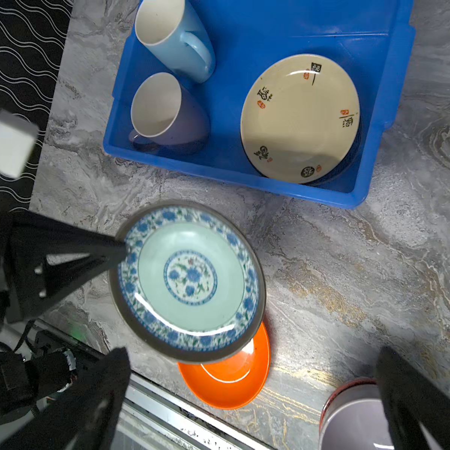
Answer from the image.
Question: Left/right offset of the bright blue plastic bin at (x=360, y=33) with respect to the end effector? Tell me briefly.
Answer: Estimate: 15.3 cm right.

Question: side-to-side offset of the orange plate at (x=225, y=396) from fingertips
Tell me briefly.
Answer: Something like 3.3 cm left.

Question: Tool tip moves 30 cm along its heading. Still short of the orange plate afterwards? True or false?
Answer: False

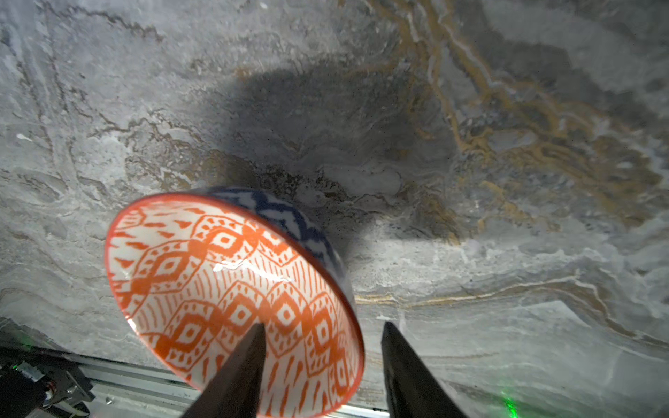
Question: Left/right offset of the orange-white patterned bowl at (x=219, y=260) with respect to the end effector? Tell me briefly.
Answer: Estimate: 6.0 cm left.

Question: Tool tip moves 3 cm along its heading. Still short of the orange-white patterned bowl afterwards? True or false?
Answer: True

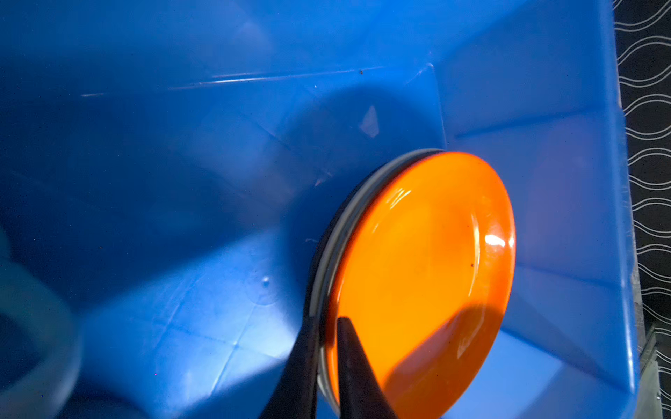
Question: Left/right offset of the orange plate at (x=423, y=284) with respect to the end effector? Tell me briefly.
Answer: Estimate: 6.1 cm right.

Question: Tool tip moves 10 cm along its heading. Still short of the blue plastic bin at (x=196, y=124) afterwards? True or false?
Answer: False

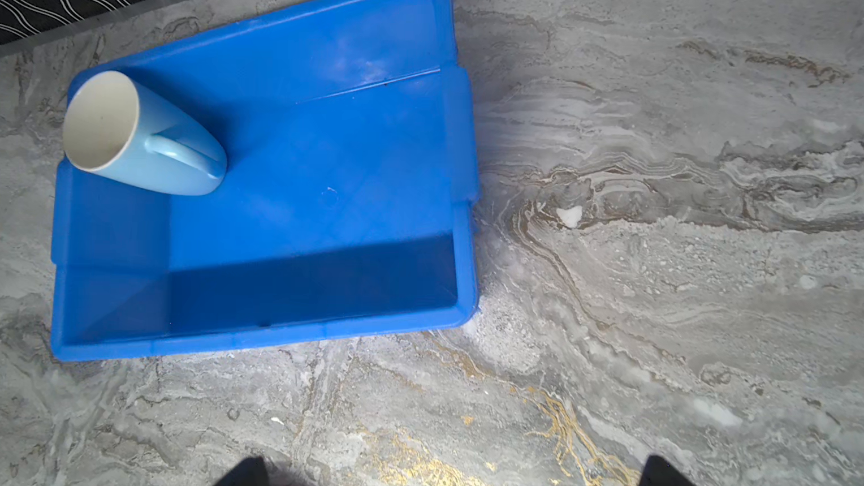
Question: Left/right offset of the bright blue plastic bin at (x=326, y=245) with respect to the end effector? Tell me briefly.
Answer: Estimate: 11.9 cm left.

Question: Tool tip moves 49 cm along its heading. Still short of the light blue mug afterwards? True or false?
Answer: False

